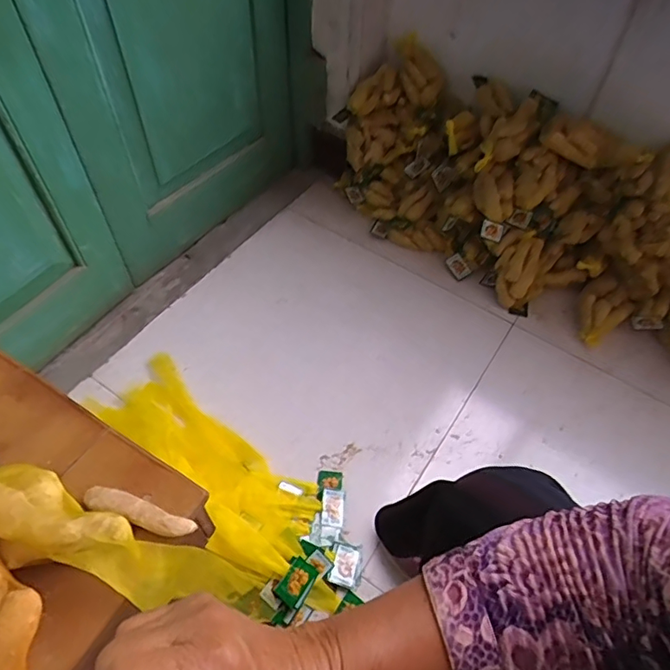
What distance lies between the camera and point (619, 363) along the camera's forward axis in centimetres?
107.0

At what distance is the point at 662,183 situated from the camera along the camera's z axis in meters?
1.041

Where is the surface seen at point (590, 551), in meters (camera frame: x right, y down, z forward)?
(0.149, 0.126, 0.299)

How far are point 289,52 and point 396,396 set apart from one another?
1064 mm

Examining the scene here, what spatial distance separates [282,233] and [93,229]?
473mm

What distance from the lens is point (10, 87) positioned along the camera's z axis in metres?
0.764

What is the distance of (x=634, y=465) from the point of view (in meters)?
0.962

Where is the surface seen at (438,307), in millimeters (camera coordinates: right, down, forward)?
(234, -62, 1164)

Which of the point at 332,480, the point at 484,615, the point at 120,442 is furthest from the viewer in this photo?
the point at 332,480

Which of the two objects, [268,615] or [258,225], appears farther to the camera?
[258,225]

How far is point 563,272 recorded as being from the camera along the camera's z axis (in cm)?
116.5

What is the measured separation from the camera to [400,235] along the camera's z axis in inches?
51.90

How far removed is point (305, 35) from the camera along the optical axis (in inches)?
59.37

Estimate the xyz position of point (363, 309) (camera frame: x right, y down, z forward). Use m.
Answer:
(0.064, -0.058, 1.164)

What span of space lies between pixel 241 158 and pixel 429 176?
502mm

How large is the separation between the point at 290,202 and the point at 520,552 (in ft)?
4.017

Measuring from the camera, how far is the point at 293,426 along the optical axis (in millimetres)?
984

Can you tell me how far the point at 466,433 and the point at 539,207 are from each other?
550mm

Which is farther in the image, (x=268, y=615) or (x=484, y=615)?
(x=268, y=615)

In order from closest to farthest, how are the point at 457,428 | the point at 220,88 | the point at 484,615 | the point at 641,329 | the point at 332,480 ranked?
the point at 484,615, the point at 332,480, the point at 457,428, the point at 641,329, the point at 220,88

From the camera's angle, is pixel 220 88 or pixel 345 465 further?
pixel 220 88

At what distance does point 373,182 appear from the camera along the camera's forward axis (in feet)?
4.694

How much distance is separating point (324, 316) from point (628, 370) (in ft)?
2.128
